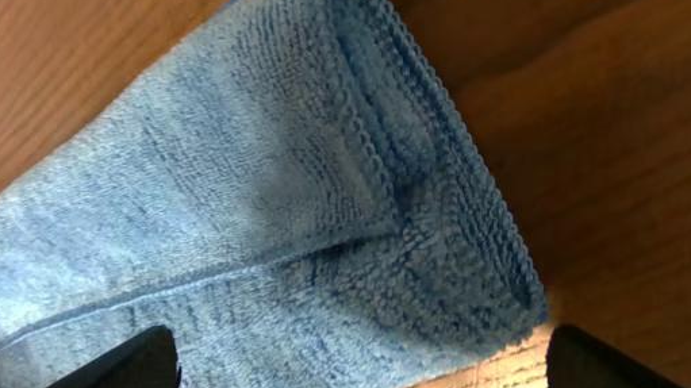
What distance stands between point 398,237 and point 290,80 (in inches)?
1.69

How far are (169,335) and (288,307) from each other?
3.0 centimetres

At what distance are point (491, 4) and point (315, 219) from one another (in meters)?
0.065

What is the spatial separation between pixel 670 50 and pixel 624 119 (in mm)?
15

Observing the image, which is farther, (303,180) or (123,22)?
(123,22)

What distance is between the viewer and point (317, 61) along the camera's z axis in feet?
0.315

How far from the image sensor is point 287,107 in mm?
103

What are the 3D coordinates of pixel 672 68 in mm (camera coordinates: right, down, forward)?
(66, -26, 87)

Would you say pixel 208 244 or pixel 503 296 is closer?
pixel 503 296

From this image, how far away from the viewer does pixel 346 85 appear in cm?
9.6

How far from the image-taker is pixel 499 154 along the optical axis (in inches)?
4.11

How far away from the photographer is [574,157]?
0.318 feet

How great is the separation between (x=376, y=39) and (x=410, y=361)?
7.3 cm

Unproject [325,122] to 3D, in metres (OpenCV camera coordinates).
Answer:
(-0.004, -0.016, 0.099)

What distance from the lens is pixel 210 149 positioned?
0.382 ft

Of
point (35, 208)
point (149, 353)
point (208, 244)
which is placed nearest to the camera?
point (149, 353)

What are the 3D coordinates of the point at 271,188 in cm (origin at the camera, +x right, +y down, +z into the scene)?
(-1.9, -0.1, 11.3)

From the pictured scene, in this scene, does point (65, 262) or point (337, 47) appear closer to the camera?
point (337, 47)

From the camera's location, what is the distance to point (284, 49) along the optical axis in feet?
0.323

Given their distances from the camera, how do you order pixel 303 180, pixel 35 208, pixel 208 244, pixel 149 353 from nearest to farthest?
pixel 149 353
pixel 303 180
pixel 208 244
pixel 35 208

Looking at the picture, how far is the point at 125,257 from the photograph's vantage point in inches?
5.81

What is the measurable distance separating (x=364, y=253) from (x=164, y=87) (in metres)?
0.069

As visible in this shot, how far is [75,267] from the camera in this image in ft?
0.525
